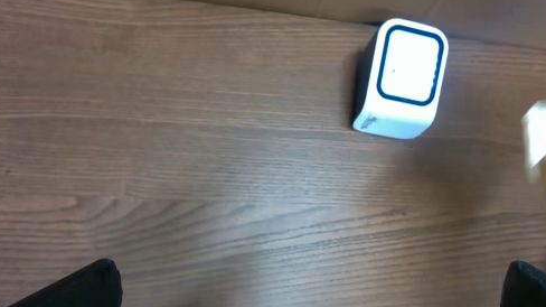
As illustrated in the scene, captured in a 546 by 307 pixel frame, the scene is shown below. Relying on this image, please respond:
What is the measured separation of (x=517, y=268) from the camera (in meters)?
0.082

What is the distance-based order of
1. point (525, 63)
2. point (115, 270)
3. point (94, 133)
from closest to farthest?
1. point (115, 270)
2. point (94, 133)
3. point (525, 63)

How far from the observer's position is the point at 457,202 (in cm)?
45.4

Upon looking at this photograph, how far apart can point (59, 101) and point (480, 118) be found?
534 mm

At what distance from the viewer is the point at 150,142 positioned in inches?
16.80

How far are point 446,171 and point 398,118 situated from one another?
11.9 centimetres

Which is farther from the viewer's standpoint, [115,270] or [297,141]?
[297,141]

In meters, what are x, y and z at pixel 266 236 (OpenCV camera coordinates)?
(-0.006, 0.095, 0.416)

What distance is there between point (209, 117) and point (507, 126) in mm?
414

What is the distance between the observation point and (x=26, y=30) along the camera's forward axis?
44.1 cm

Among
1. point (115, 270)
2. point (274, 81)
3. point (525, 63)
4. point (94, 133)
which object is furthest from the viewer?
point (525, 63)

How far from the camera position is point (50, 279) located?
0.383m

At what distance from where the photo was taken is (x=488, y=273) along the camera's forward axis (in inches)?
17.18

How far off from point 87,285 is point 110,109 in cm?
38.3

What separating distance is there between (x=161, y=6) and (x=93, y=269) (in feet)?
1.464

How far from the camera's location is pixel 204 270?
0.401 metres

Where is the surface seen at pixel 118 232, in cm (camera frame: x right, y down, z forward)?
(-16.3, 8.3, 40.0)

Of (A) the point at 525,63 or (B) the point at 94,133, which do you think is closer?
(B) the point at 94,133

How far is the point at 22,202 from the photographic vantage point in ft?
1.302

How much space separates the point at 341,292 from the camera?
411 mm

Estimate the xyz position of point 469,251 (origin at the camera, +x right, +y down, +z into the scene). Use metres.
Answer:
(0.250, 0.125, 0.440)

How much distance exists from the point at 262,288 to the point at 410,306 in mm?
177

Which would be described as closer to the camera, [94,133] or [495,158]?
[94,133]
